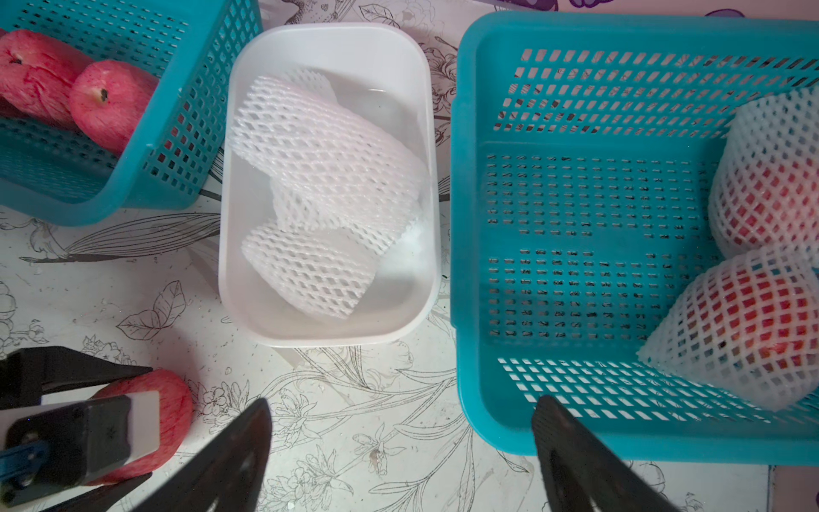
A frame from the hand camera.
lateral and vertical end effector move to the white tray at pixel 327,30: left 66 millimeters, up 134 millimeters
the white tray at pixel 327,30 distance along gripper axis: 229 millimeters
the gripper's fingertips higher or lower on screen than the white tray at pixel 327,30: lower
